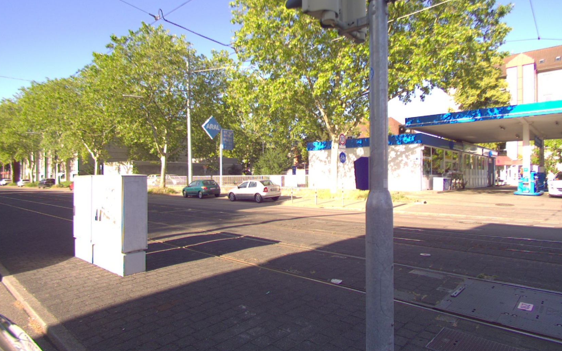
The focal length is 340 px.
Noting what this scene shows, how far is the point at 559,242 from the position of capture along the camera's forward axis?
21.7ft

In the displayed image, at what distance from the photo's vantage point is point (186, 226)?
9648 mm

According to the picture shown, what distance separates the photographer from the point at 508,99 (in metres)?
47.5

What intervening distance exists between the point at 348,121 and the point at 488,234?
14359 mm

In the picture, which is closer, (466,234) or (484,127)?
(466,234)

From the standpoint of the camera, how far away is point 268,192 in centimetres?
2117

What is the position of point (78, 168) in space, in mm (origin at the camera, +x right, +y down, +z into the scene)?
(-37276, -1179, 63073)

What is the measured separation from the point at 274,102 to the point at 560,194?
1669 centimetres

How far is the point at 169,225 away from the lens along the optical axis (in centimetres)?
1008

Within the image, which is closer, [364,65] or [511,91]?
[364,65]

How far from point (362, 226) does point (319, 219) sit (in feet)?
6.00

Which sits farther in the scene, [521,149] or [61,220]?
[521,149]

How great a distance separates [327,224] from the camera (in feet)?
32.3

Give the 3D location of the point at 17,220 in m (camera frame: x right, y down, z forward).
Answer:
(-9.10, 1.52, 11.89)

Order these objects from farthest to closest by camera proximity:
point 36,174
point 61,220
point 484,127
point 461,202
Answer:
1. point 36,174
2. point 484,127
3. point 461,202
4. point 61,220

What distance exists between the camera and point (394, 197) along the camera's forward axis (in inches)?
744

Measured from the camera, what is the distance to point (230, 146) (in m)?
32.4

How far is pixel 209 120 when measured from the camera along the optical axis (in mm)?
33661

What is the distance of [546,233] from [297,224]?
6.20 m

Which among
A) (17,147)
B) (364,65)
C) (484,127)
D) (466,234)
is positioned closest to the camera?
(364,65)

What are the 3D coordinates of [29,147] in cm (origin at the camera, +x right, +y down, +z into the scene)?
(-4472, -482, 6117)

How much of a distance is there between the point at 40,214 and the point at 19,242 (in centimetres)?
768

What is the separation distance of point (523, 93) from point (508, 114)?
37944mm
